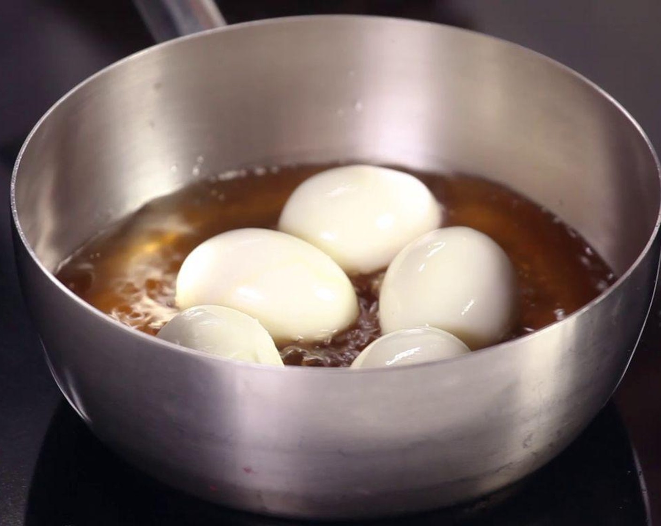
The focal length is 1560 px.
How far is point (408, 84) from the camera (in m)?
0.547
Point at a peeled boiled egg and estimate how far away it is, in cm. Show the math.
Location: (270, 282)
Endpoints: (184, 260), (357, 307)
Size in the image = sqrt((357 - 184)^2 + (307 - 260)^2) = 179 px
Real size: about 5.3 cm
Distance = focal length * real size / size in the image = 1560 * 5.3 / 179 = 46.2 cm
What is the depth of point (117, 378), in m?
0.385
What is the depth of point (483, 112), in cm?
54.0
